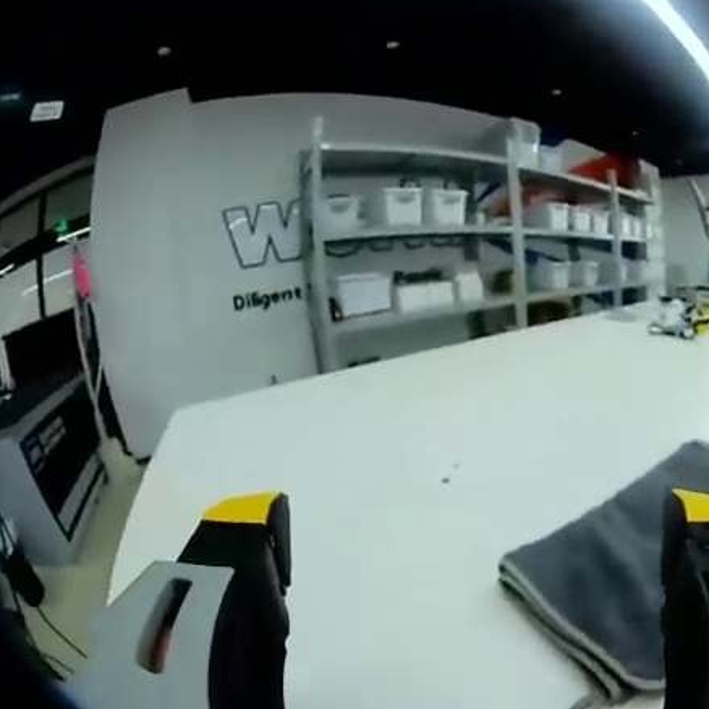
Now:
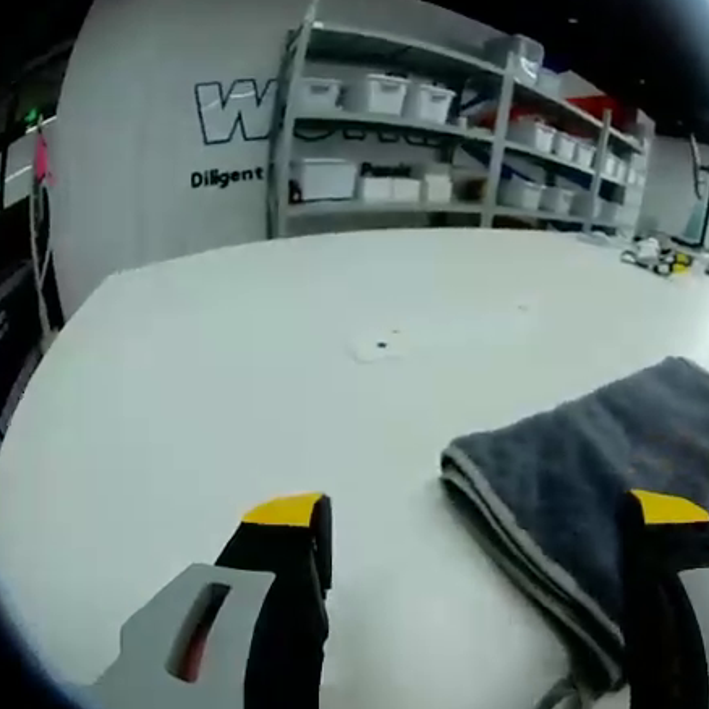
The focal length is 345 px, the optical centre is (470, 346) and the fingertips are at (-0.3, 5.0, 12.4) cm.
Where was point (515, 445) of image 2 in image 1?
[553, 551]
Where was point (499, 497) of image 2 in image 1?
[540, 589]
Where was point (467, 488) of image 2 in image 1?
[518, 586]
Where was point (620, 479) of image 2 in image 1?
[628, 567]
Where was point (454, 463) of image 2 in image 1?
[507, 570]
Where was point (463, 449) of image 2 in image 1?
[513, 559]
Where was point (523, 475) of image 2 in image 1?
[557, 572]
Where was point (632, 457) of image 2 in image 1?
[638, 544]
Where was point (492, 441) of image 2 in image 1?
[535, 549]
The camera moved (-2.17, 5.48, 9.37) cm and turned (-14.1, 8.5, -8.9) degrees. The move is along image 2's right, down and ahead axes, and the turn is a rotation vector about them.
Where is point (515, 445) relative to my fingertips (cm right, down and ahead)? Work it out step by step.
In image 1: (553, 551)
Lens distortion: too large to triangulate
Depth ~ 20.2 cm
Right of the camera ~ 2.8 cm
Down from the camera ~ 6.0 cm
Offset = (right, down, depth) - fingertips = (2.8, 6.0, 20.2) - (-0.3, 5.0, 12.4) = (3.1, 1.0, 7.8) cm
Would closing now pinch that exact spot? no
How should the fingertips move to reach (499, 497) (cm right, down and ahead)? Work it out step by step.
In image 1: (540, 589)
Lens distortion: too large to triangulate
Depth ~ 16.5 cm
Right of the camera ~ 1.5 cm
Down from the camera ~ 7.8 cm
Offset = (right, down, depth) - fingertips = (1.5, 7.8, 16.5) - (-0.3, 5.0, 12.4) = (1.8, 2.8, 4.1) cm
Would closing now pinch that exact spot? no
